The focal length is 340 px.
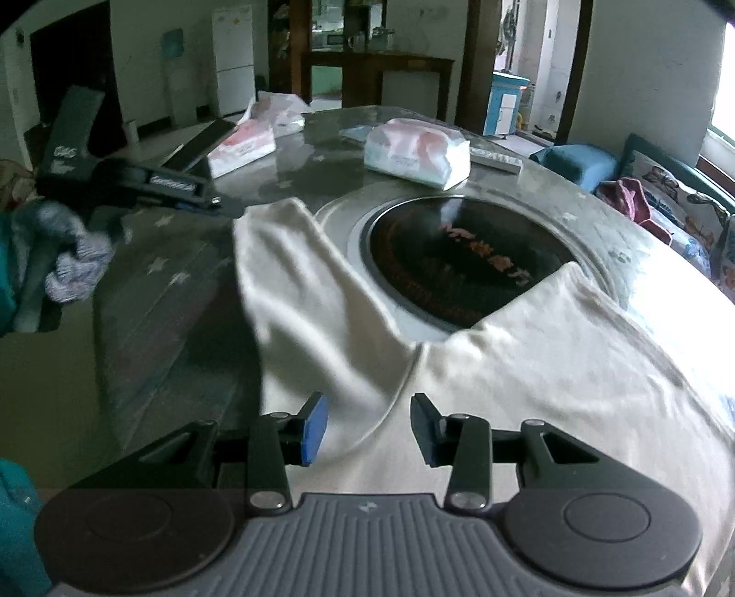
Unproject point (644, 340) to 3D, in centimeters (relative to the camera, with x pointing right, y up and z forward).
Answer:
(24.8, -2.0, 23.0)

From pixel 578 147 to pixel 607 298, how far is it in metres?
1.355

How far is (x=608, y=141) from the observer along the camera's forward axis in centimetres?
133.0

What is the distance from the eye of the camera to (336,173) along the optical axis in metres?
0.420

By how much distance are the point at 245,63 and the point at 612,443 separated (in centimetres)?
449.7

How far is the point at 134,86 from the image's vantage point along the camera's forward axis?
2597 mm

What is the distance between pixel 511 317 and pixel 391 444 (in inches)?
5.53

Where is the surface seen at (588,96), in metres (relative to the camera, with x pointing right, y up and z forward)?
(1.230, 1.236, 1.287)

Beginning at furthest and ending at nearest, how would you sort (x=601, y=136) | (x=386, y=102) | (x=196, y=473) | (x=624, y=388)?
1. (x=386, y=102)
2. (x=601, y=136)
3. (x=624, y=388)
4. (x=196, y=473)

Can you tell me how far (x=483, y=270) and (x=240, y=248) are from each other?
0.712ft

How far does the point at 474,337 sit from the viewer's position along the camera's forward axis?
218mm

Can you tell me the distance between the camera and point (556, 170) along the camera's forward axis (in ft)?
3.312

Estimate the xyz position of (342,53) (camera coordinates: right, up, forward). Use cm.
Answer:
(-18.0, 187.0, 186.1)

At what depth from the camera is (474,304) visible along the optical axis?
0.263 meters

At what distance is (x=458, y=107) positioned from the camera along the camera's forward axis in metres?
2.022

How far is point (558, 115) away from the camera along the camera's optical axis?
10.165 ft

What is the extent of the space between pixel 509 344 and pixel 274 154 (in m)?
0.441

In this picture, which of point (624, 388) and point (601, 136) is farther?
point (601, 136)

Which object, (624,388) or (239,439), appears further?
(624,388)

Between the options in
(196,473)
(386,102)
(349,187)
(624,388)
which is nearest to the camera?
(196,473)

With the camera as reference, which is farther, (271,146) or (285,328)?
(271,146)

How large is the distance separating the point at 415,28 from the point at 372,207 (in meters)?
2.562

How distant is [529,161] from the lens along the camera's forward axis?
1.727 ft
